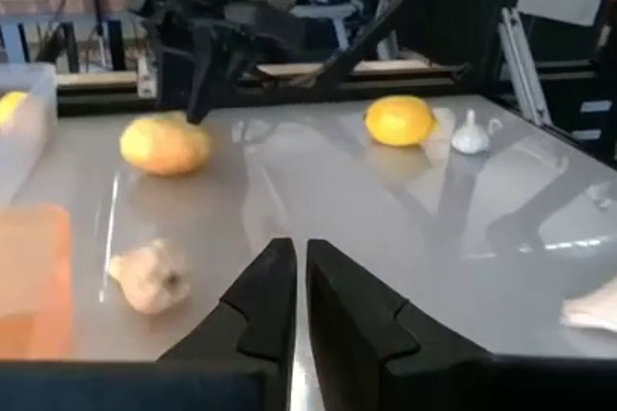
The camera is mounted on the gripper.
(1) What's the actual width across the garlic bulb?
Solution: About 3.9 cm.
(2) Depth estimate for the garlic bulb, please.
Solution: I'd say 26.4 cm.
